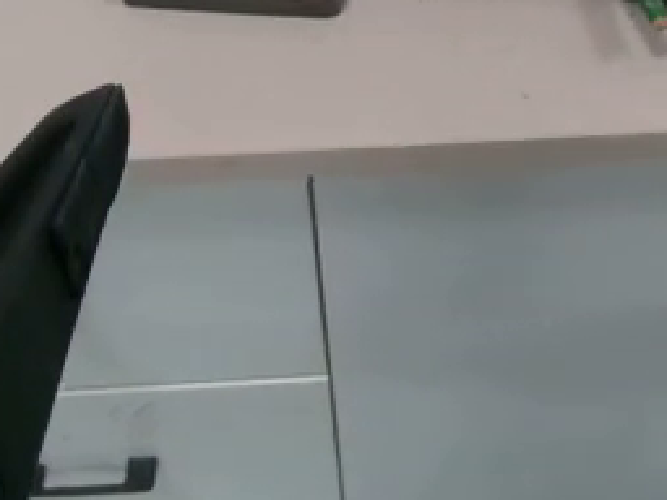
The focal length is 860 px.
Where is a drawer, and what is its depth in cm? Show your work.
Pixel: (194, 480)
Edges: (46, 492), (338, 475)
Size in the image = √((338 - 46)² + (492 - 475)²) = 292 px
Real size ≈ 21.9 cm
Depth = focal length × real size / size in the image = 860 × 21.9 / 292 = 64.5 cm
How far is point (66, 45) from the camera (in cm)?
41.5
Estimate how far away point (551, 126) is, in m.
0.38
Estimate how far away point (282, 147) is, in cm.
36.5
